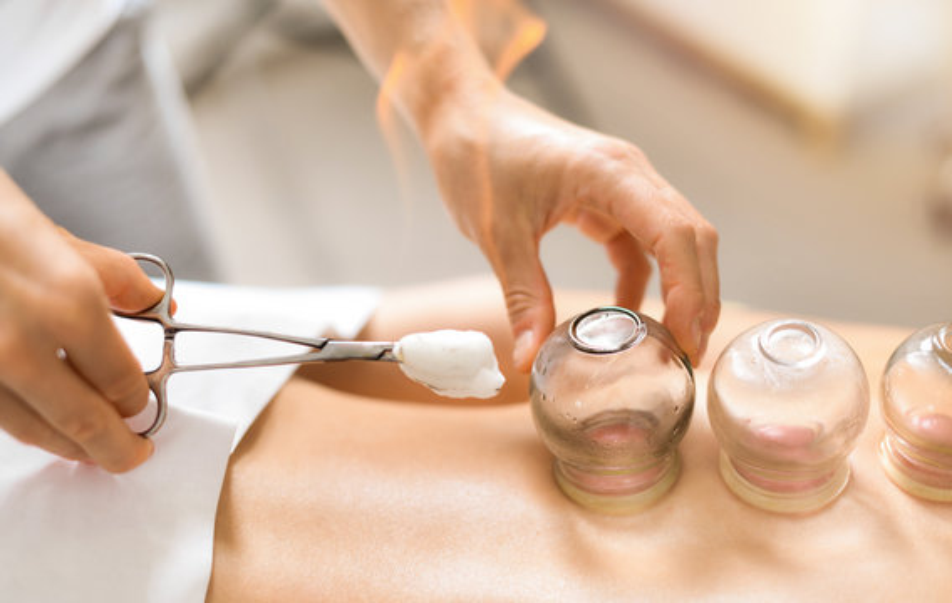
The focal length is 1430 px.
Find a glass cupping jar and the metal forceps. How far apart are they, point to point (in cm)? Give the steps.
Glass cupping jar: at (612, 407), depth ≈ 55.4 cm
Metal forceps: at (180, 327), depth ≈ 57.2 cm
Offset in the image plane ≈ 17.3 cm
Depth offset = 57.2 - 55.4 = 1.8 cm
Distance = √(offset in the image plane² + depth offset²) = √(17.3² + 1.8²) = 17.4 cm
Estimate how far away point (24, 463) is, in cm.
58.0
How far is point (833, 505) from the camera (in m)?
0.553
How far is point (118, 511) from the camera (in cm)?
56.4
